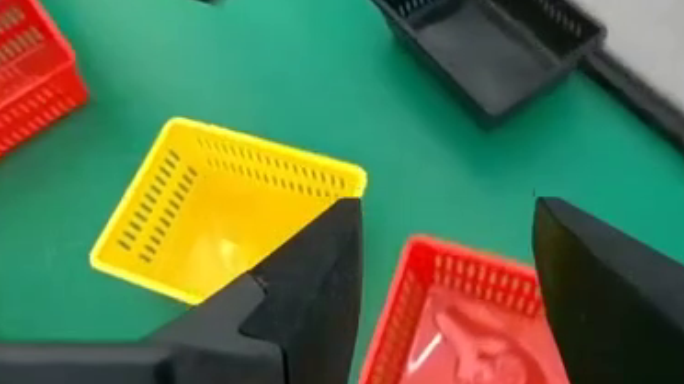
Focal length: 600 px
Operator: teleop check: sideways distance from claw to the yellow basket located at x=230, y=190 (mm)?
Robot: Left by 128 millimetres.
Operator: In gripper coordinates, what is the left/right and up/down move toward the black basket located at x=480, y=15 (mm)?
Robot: Right by 65 millimetres, then down by 38 millimetres.
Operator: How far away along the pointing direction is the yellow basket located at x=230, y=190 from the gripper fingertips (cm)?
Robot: Around 29.8 centimetres.
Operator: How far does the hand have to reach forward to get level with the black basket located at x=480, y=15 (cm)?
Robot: Around 39.8 centimetres.
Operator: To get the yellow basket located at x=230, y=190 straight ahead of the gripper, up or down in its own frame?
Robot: Down.
